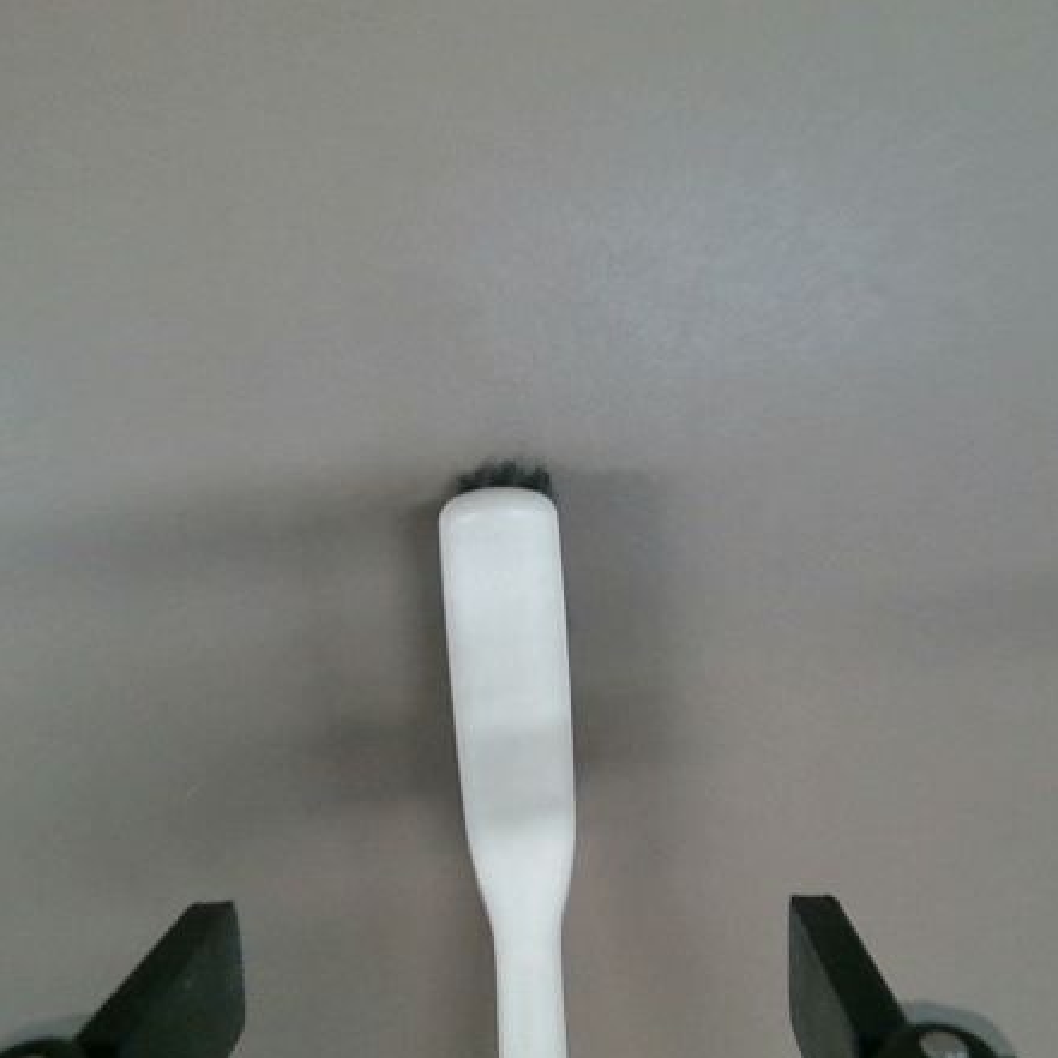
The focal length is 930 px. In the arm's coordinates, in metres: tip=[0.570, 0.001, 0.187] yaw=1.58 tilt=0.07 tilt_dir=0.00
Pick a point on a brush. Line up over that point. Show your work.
Brush: pixel (509, 692)
Where the gripper would land: (540, 672)
Gap right in the image ≈ -0.011 m
Gap up in the image ≈ -0.006 m
Image right, in the arm's axes = (cos(yaw), sin(yaw)) = (cos(1.58), sin(1.58)) = (-0.009, 1.000)
Image up, in the arm's axes = (-sin(yaw), cos(yaw)) = (-1.000, -0.009)
Move = gap right × image right + gap up × image up = -0.011 × (-0.009, 1.000) + (-0.006) × (-1.000, -0.009) = (0.006, -0.011) m
Goal = tip + move = (0.570, 0.001) + (0.006, -0.011) = (0.576, -0.010) m
Length of the move = √(0.006² + (-0.011)²) = 0.013 m
Already lined up (within 0.02 m)? 0.013 < 0.02, so yes
